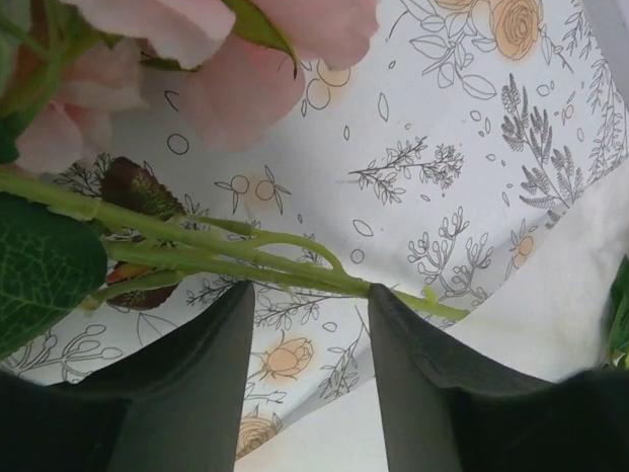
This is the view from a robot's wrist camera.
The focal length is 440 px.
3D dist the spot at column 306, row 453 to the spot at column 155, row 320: 9.2 centimeters
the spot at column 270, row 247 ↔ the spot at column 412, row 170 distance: 6.4 centimeters
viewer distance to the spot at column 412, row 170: 16.9 centimeters
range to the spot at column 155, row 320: 13.9 centimeters
